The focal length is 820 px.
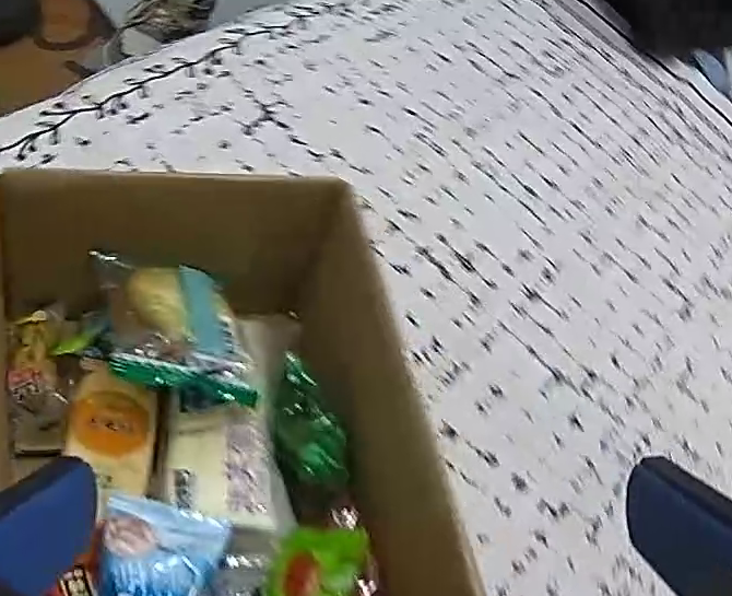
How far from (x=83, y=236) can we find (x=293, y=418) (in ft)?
0.375

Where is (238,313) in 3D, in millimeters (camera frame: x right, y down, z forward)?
(-61, 7, 385)

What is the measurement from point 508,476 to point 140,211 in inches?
8.56

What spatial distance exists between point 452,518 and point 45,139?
0.980 feet

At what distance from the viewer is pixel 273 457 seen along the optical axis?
0.308 meters

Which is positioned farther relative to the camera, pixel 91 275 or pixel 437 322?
pixel 437 322

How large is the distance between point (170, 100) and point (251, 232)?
16.2 centimetres

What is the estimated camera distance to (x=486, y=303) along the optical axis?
0.465 metres

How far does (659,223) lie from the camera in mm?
570

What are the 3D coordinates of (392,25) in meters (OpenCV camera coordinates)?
(0.021, -0.208, 0.598)

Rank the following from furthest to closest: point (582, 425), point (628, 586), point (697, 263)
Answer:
point (697, 263)
point (582, 425)
point (628, 586)

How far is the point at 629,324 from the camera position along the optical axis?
494 millimetres

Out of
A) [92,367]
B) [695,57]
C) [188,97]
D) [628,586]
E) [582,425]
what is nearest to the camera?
[92,367]

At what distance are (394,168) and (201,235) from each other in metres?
0.194

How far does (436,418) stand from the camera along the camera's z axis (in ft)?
1.334

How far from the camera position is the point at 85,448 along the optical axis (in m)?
0.291

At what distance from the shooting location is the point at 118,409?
311 mm

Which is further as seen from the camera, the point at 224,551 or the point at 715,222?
the point at 715,222

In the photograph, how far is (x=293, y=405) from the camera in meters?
0.326

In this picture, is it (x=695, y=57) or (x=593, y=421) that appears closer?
(x=593, y=421)

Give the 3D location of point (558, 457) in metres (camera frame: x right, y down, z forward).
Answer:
(0.100, 0.083, 0.410)

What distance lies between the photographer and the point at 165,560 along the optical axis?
257 millimetres

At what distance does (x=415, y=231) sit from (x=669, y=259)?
0.199 metres
